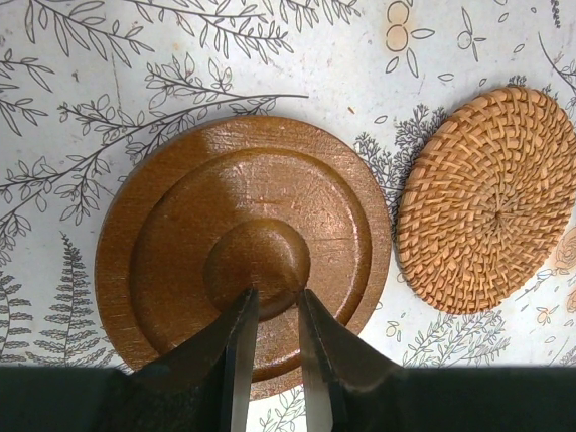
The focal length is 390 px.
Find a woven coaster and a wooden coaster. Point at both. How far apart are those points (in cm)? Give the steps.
Woven coaster: at (487, 200), depth ≈ 17.7 cm
Wooden coaster: at (261, 201), depth ≈ 13.5 cm
Difference in the image plane ≈ 10.1 cm
Depth difference = 17.7 − 13.5 = 4.2 cm
Straight-line distance = √(difference in the image plane² + depth difference²) = √(10.1² + 4.2²) = 10.9 cm
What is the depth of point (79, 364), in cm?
13.8
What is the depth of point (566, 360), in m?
0.258
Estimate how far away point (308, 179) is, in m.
0.138
